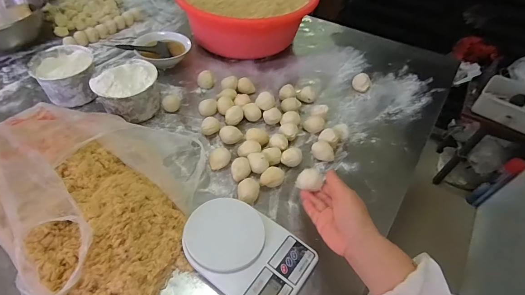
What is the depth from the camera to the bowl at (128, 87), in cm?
69.1
